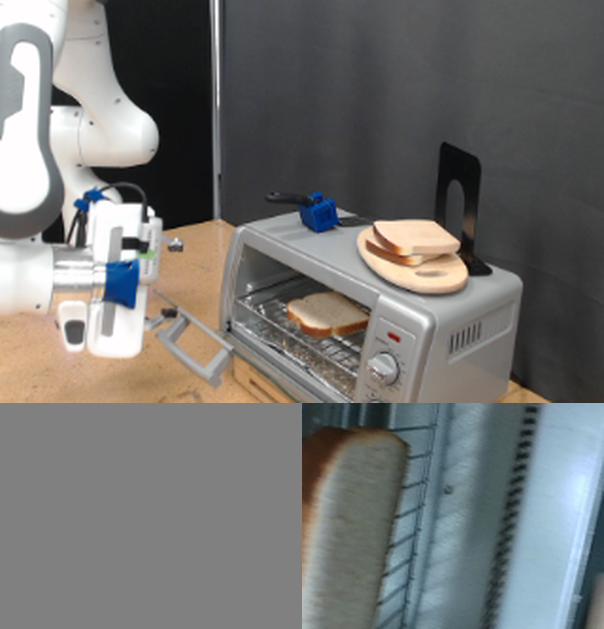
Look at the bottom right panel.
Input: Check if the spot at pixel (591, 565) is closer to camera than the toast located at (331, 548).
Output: nope
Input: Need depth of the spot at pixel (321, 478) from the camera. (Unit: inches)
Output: Its depth is about 8.3 in.
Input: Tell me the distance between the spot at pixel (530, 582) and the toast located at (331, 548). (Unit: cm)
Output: roughly 8.5 cm
